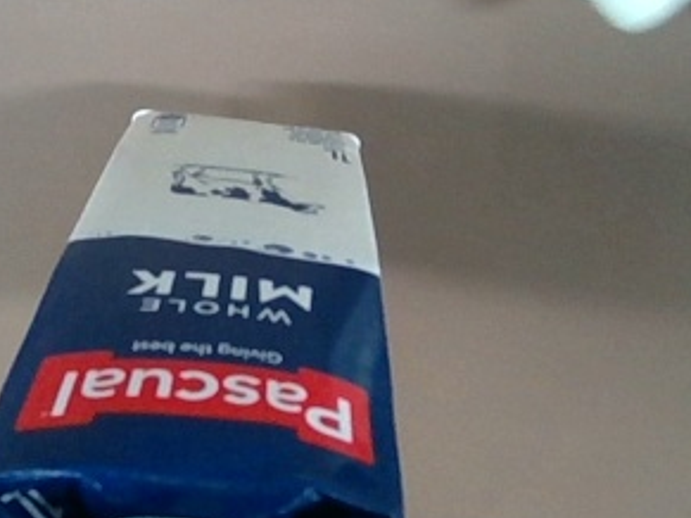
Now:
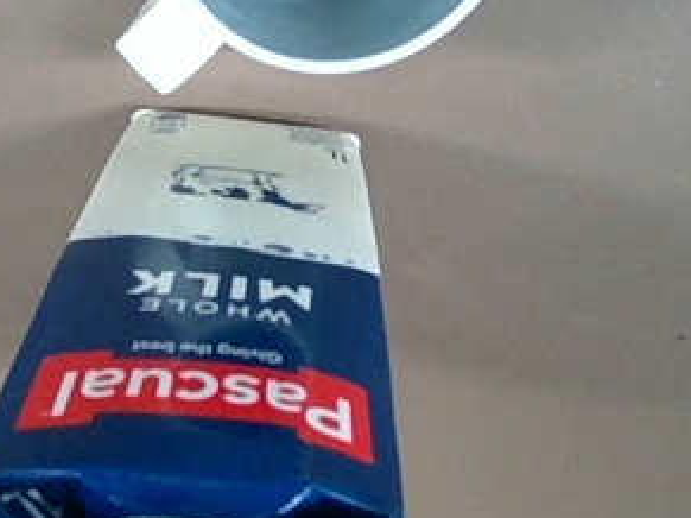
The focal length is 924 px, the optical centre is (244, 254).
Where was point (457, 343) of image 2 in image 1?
out of view
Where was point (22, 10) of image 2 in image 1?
out of view
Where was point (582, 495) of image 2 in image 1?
out of view
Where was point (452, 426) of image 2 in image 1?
out of view
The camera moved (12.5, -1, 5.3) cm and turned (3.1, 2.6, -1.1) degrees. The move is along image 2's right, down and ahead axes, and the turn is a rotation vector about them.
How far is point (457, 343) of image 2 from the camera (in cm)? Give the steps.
Same point in image 1: out of view, so can't triangulate
Depth ≈ 34.9 cm
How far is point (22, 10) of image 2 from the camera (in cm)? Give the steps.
Same point in image 1: out of view, so can't triangulate
Depth ≈ 30.4 cm
